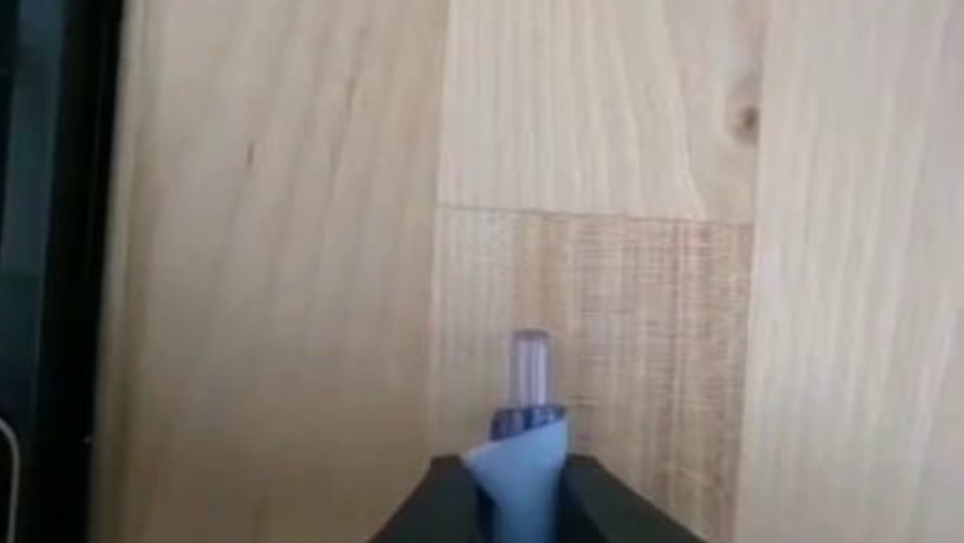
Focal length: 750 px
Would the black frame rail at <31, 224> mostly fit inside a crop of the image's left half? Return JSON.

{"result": "yes"}

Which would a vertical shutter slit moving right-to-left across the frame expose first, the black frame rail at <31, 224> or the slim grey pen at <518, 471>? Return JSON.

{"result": "the slim grey pen"}

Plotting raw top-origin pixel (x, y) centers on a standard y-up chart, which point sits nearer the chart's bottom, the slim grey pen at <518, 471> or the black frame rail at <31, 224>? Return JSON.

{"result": "the black frame rail"}

